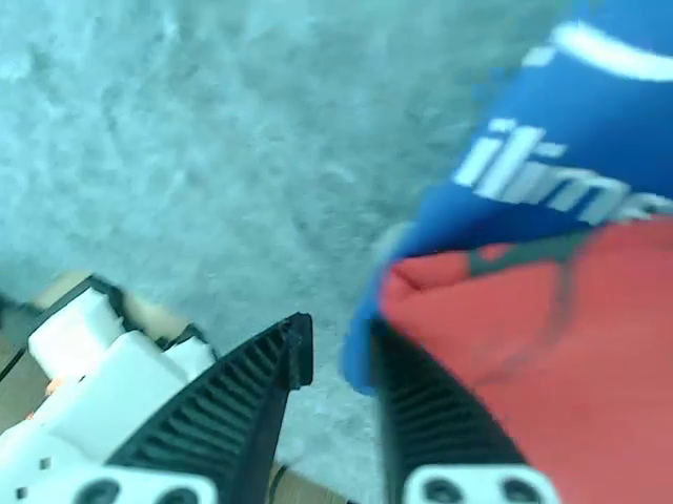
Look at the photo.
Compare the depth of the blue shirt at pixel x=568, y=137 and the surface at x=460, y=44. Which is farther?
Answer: the surface at x=460, y=44
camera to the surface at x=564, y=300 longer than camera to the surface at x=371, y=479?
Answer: nope
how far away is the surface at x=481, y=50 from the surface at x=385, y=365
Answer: 8.5 centimeters
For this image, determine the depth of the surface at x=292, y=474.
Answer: 28.8 centimeters
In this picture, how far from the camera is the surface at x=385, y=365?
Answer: 11.0 centimeters
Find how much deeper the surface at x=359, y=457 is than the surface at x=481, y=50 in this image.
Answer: 13.3 centimeters
